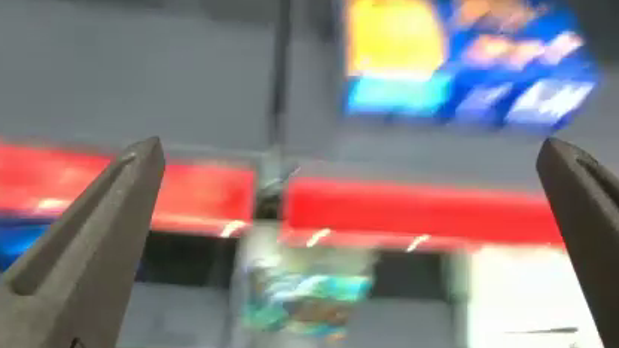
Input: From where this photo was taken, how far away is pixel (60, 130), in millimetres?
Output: about 295 mm
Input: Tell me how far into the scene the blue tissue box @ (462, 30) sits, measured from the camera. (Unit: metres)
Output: about 0.323 m
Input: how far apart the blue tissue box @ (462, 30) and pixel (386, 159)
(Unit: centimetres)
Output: about 10.1 cm
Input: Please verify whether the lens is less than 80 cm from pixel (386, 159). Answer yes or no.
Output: yes
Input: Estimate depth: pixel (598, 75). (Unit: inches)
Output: about 15.7 in
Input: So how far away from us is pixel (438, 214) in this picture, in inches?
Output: about 12.4 in
